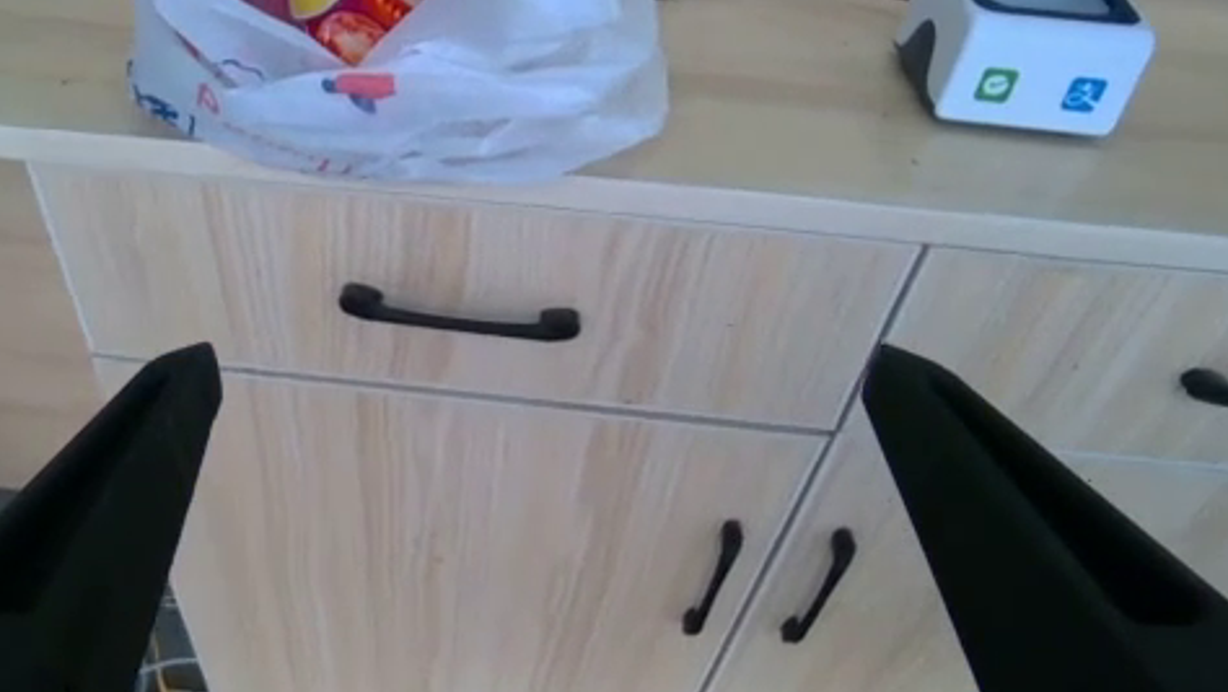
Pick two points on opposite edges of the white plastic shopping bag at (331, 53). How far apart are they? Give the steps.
Physical size ≈ 23.9 cm
Opposite edges: (136, 53), (661, 53)
Size in the image = 661 - 136 = 525 px
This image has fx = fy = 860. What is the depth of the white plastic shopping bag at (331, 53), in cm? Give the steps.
Distance from the camera = focal length × physical size / size in the image = 860 × 23.9 / 525 = 39.2 cm
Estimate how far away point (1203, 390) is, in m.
0.455
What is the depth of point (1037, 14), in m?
0.439
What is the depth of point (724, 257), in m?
0.433
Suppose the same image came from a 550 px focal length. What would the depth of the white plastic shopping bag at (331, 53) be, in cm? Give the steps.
Distance from the camera = focal length × physical size / size in the image = 550 × 23.9 / 525 = 25.0 cm
